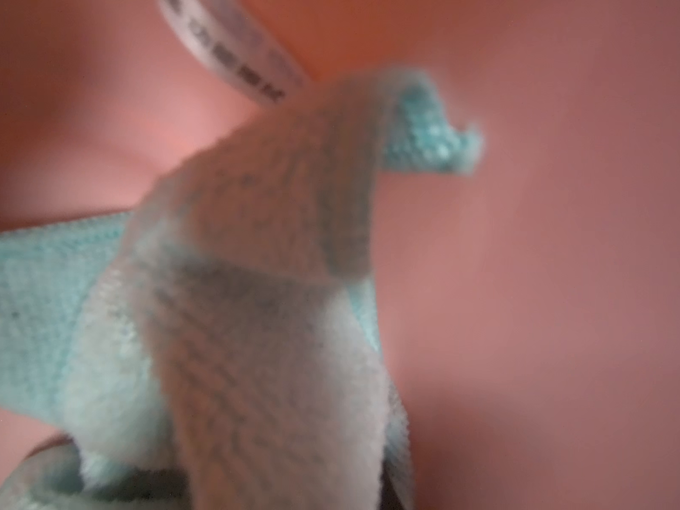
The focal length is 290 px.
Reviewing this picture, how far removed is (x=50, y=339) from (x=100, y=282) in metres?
0.021

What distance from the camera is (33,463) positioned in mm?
70

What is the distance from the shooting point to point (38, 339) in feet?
0.216

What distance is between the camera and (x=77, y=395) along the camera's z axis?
69mm

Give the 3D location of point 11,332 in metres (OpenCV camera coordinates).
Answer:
(-0.076, 0.017, 0.064)

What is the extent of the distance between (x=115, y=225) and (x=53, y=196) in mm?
14

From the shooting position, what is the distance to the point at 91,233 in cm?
6.5

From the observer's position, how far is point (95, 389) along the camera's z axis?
67 millimetres

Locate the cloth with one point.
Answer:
(237,318)

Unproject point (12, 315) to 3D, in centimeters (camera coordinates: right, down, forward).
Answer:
(-7.6, 1.3, 6.3)

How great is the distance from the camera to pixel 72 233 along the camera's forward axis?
6.4 centimetres

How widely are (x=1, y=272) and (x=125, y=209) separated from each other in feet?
0.093

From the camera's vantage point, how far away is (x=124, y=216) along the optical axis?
66 mm

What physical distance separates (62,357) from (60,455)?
2.5 centimetres

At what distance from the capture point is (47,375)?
6.8cm
